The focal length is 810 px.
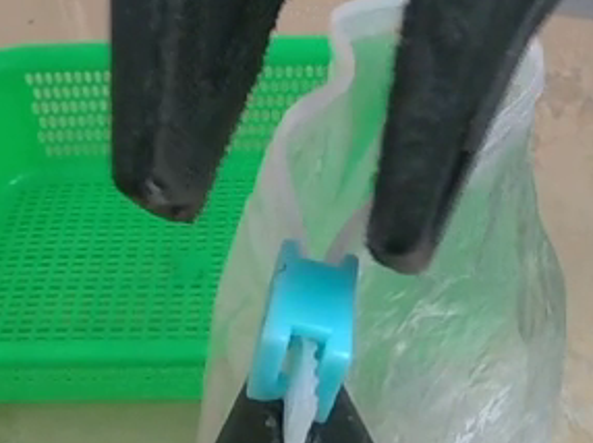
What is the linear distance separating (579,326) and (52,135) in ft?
1.280

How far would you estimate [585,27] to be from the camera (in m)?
0.736

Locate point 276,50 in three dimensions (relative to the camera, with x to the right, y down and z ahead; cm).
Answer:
(-1.4, -12.2, 56.6)

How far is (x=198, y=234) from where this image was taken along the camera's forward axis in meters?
0.571

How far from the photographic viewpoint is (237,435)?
0.255ft

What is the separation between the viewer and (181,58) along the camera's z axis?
8.3cm

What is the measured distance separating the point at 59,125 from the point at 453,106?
0.559 meters

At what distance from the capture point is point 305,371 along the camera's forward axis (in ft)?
0.268

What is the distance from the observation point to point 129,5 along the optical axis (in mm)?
81

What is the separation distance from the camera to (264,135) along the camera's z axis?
0.610 m

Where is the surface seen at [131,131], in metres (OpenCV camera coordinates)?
(-0.018, -0.010, 0.086)

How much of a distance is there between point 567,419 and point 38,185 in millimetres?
396

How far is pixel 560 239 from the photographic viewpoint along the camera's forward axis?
56.6 centimetres

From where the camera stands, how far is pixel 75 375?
0.436 metres

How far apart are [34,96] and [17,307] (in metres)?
0.155

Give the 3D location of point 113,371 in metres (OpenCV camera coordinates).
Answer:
(-0.096, 0.078, 0.435)
